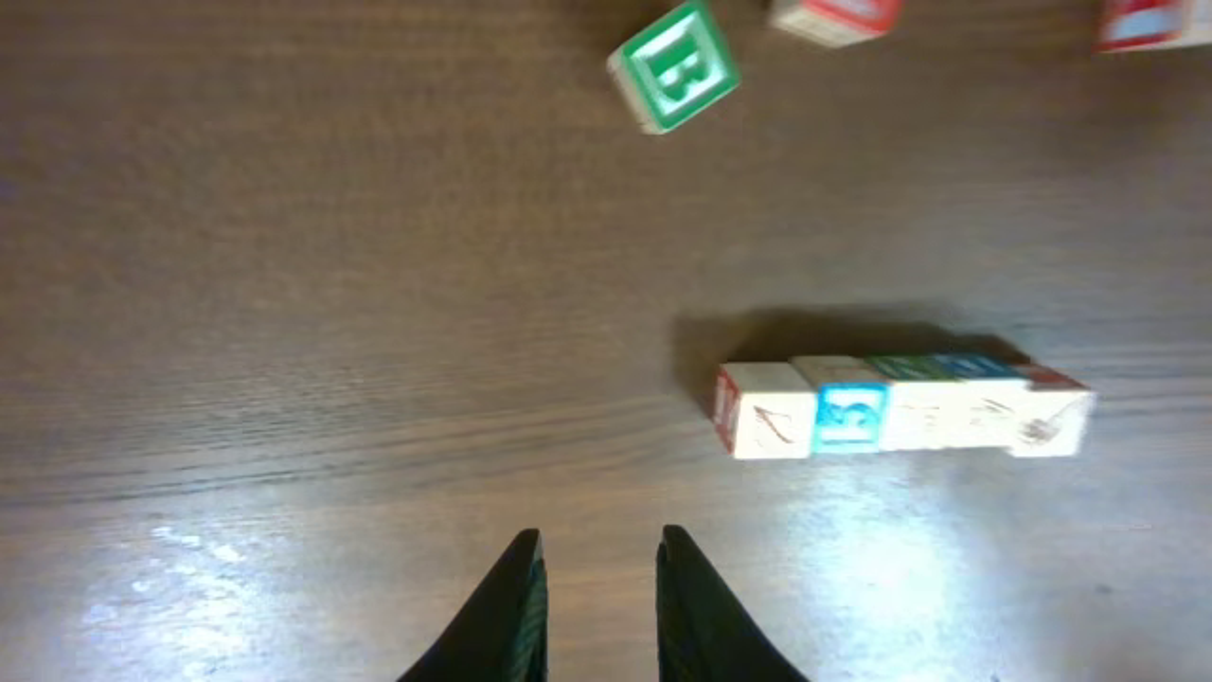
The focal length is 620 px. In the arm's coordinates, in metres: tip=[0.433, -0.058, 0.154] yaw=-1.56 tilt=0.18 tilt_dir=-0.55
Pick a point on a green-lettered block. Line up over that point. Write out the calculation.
Green-lettered block: pixel (671, 65)
Spot straight below the gripper: (567, 308)
Error right in the picture ≈ 0.032 m
Error up in the picture ≈ 0.086 m
Picture right, in the arm's axes = (cos(yaw), sin(yaw)) = (cos(-1.56), sin(-1.56)) = (0.011, -1.000)
Picture up, in the arm's axes = (-sin(yaw), cos(yaw)) = (1.000, 0.011)
Move = error right * picture right + error up * picture up = 0.032 * (0.011, -1.000) + 0.086 * (1.000, 0.011) = (0.086, -0.031) m
Target = tip + move = (0.433, -0.058) + (0.086, -0.031) = (0.519, -0.089) m
Length of the move = sqrt(0.086^2 + (-0.031)^2) = 0.091 m
Lined up to begin with (within 0.02 m)? 0.091 >= 0.02, so no
